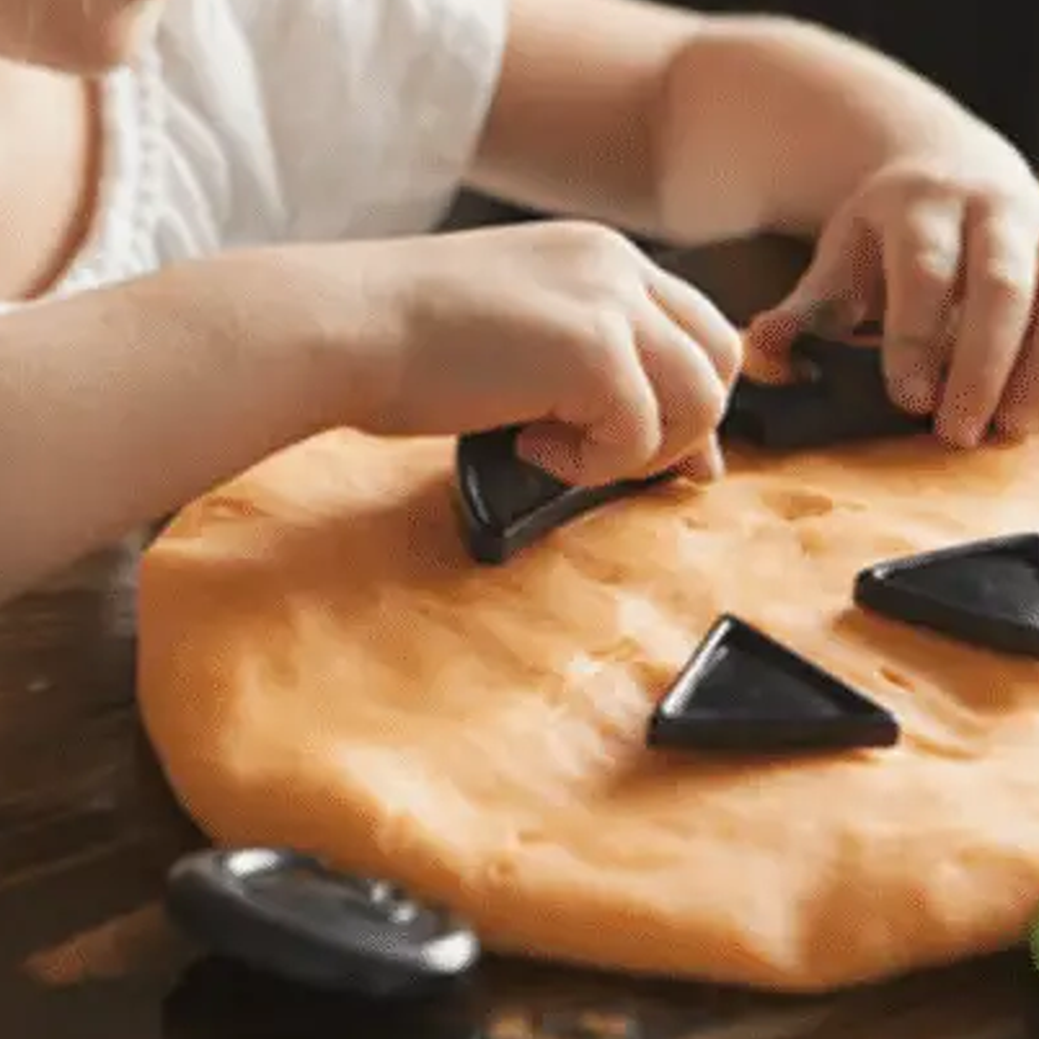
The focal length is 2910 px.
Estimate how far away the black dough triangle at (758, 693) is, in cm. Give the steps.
Endpoints: (648, 726), (900, 726)
Real span ≈ 5.5 cm
Apparent span = 900 - 648 = 252 px
Depth = focal length * real span / apparent span = 2910 * 5.5 / 252 = 63.5 cm
